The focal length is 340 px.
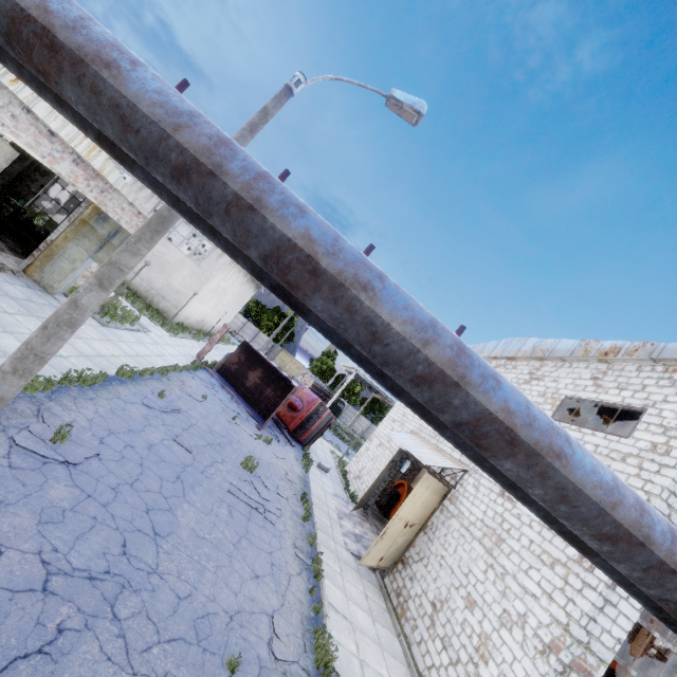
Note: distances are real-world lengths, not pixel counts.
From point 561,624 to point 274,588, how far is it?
21.0 ft

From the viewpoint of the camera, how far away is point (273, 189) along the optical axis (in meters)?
2.33

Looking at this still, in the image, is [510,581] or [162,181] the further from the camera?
[510,581]

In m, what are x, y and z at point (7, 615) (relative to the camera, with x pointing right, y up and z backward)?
(-3.88, -3.24, -3.97)

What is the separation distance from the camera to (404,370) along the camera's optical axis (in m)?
2.45

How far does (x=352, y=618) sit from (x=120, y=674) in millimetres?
6768

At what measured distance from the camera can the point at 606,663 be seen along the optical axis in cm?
720

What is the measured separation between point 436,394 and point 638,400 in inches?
420

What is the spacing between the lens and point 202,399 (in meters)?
16.0

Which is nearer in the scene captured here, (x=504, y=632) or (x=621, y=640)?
(x=621, y=640)

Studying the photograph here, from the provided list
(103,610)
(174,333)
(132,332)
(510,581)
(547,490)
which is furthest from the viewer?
(174,333)

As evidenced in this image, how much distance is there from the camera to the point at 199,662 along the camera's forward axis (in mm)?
5117

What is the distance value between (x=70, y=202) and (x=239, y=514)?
2881 cm

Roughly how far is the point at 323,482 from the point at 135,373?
37.8 ft

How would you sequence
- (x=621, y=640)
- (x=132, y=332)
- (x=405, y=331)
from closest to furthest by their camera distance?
1. (x=405, y=331)
2. (x=621, y=640)
3. (x=132, y=332)

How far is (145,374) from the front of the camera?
43.5 ft

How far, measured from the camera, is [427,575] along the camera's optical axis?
11453 millimetres

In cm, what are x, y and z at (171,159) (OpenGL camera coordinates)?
(-112, 120, -227)

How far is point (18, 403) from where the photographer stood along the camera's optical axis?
6.96 m

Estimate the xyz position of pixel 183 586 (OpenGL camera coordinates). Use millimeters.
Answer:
(-2797, -4477, -6109)

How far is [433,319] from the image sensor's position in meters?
2.48

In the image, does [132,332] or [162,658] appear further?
[132,332]

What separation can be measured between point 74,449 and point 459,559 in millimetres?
11213
